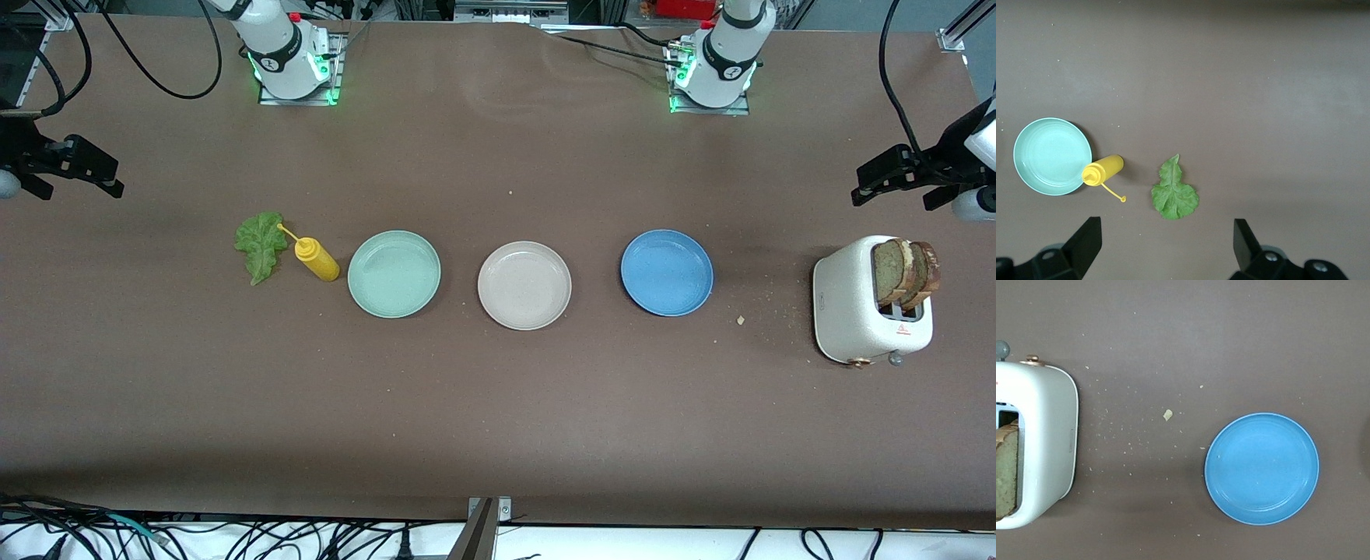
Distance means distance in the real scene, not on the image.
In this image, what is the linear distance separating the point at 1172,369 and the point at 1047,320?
0.730 ft

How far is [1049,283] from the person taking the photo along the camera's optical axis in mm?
590

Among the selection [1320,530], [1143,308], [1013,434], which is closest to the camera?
[1013,434]

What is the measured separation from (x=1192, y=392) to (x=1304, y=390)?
195 millimetres

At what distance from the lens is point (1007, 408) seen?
0.452m

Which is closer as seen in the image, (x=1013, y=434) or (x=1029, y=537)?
(x=1013, y=434)

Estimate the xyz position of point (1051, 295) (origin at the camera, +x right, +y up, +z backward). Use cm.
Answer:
(-21.6, 20.5, -59.2)

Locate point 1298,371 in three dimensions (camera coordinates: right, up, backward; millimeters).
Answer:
(199, 84, -608)

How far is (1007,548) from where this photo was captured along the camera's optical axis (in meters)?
0.631

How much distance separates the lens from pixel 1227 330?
60.1cm

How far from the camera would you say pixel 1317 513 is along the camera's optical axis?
2.073 feet

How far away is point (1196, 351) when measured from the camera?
604 mm

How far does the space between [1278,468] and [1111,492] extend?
30.0cm

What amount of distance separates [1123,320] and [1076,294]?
0.087 meters

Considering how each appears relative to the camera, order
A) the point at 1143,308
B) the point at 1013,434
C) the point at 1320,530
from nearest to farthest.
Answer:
the point at 1013,434, the point at 1143,308, the point at 1320,530

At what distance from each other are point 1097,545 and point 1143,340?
0.373 metres

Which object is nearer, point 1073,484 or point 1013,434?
point 1013,434

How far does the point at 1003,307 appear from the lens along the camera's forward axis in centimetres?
59.3

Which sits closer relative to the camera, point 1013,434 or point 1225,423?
point 1013,434

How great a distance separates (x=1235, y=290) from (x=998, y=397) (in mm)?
400

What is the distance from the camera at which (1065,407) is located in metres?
0.535

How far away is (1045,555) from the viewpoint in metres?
0.633

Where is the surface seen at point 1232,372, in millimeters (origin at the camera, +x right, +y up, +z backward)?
(84, 81, -607)
